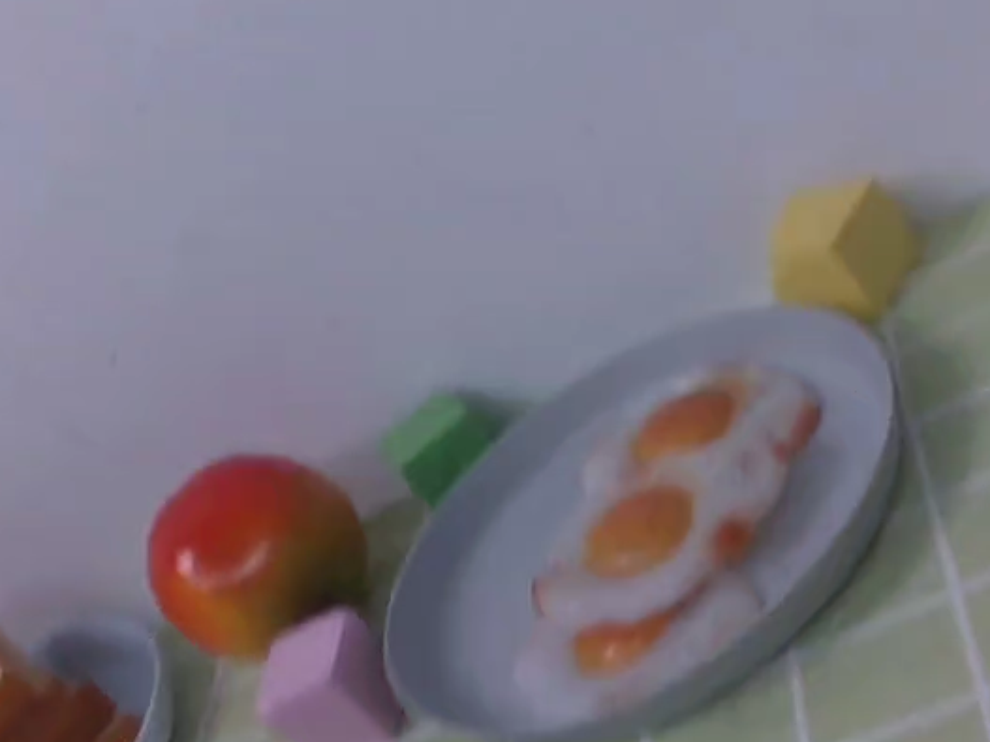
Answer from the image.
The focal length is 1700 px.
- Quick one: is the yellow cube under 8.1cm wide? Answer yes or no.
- yes
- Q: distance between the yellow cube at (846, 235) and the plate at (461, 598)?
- Around 17.7cm, point to point.
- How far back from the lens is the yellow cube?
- About 55.6cm.
